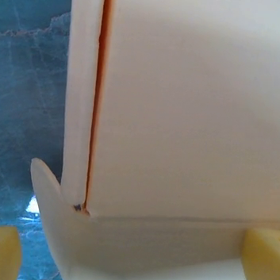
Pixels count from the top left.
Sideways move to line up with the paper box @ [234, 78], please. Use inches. right 1.0
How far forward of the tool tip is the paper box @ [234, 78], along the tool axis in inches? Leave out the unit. 0.3
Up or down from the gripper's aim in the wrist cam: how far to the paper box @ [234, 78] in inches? up 1.9
